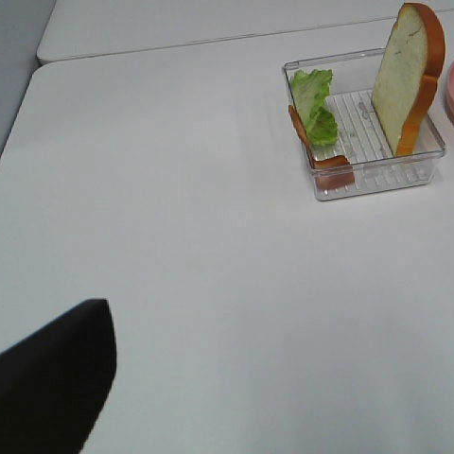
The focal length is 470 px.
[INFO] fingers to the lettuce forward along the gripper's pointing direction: 42.8 cm
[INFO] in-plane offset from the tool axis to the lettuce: right by 2.7 cm / up by 1.2 cm
